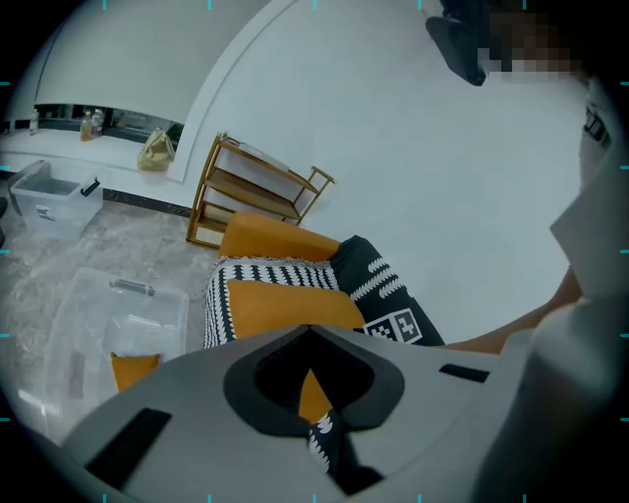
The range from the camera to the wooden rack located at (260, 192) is 0.984 m.
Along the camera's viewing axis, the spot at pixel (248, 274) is 0.519 m out.
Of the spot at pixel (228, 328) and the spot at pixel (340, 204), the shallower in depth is the spot at pixel (228, 328).
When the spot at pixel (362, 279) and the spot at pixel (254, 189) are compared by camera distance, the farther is the spot at pixel (254, 189).
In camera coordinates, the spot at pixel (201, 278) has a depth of 0.733 m.
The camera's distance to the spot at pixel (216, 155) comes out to 0.733 m.
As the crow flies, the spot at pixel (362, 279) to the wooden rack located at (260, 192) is 0.879 m.
